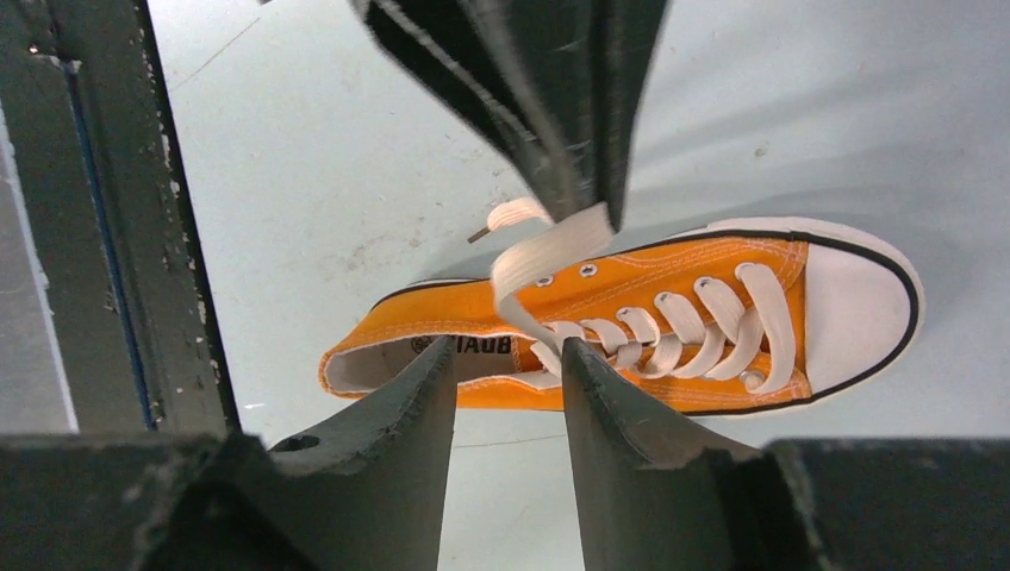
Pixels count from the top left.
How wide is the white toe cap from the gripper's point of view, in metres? 0.038 m
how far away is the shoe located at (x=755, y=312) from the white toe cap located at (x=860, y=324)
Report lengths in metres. 0.041 m
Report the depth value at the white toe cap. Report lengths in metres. 0.198 m
